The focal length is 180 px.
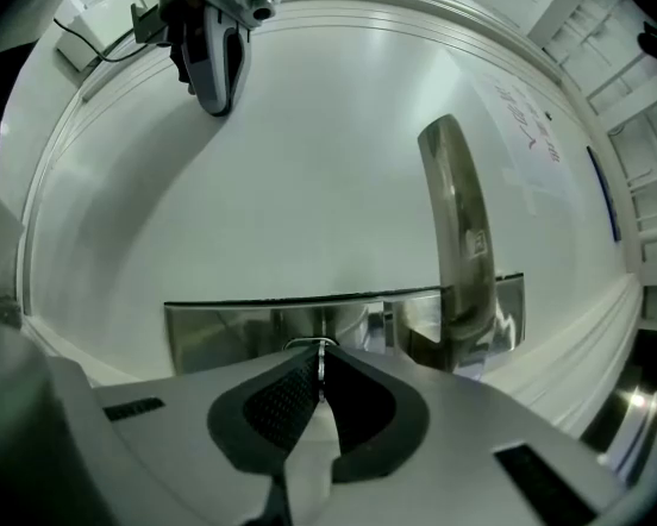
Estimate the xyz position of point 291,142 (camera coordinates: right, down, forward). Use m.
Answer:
(-0.033, -0.107, 0.140)

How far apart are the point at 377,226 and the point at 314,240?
4.9 cm

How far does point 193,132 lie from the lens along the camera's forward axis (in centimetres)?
14.2

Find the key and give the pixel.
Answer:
(320,359)

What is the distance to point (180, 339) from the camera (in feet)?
0.373

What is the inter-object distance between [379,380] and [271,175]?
157mm

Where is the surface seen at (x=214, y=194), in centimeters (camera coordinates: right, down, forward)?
(-9.9, -6.0, 13.5)

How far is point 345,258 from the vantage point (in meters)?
0.129

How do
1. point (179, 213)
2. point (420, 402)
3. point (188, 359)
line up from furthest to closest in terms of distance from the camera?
point (179, 213) → point (188, 359) → point (420, 402)

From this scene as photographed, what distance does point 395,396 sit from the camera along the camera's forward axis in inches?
2.32

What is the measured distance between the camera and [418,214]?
0.436ft

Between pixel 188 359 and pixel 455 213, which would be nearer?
pixel 455 213

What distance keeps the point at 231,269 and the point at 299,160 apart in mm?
105

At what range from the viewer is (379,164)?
138 mm

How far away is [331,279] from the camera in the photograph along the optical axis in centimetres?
12.7

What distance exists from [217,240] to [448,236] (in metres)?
0.154

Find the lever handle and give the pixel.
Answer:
(461, 235)

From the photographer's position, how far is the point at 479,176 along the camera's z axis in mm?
138

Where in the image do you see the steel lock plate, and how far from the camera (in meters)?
(239, 330), 0.113 meters

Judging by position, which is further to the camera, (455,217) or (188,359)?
(188,359)
